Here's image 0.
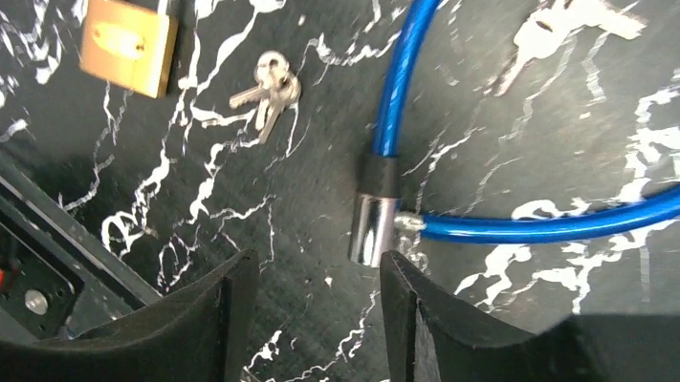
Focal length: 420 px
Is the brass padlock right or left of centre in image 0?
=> Left.
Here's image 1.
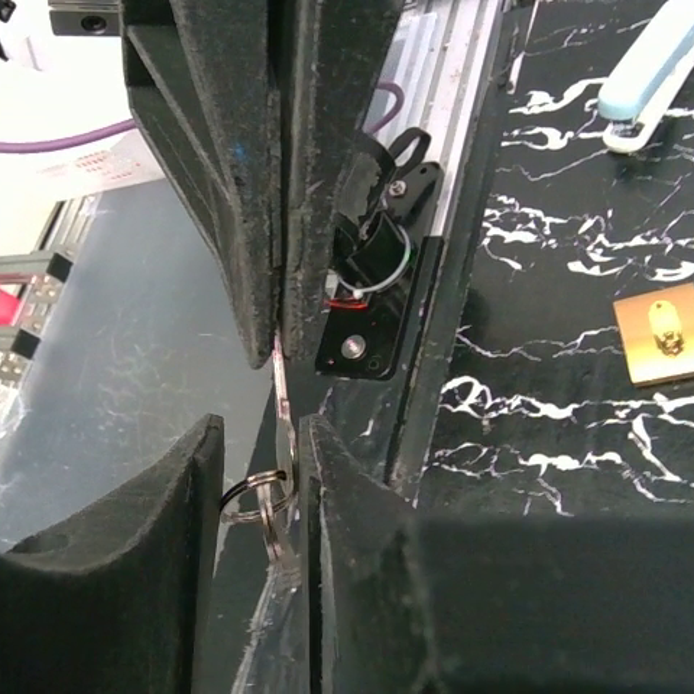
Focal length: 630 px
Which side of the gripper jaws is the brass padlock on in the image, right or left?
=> Right.
